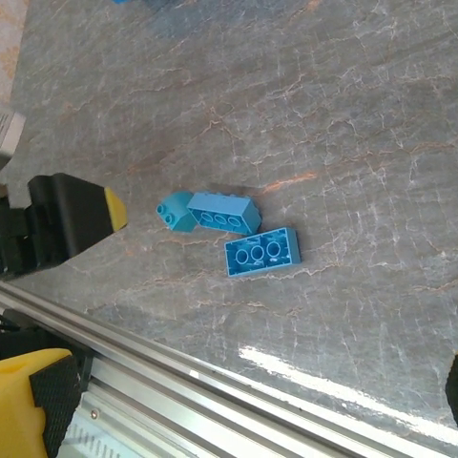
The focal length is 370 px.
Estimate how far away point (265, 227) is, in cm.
34.9
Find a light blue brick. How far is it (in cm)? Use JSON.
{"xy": [173, 210], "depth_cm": 37.0}
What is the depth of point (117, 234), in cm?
44.9
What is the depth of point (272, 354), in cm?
33.1
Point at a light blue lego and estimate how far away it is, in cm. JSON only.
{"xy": [260, 253], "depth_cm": 33.1}
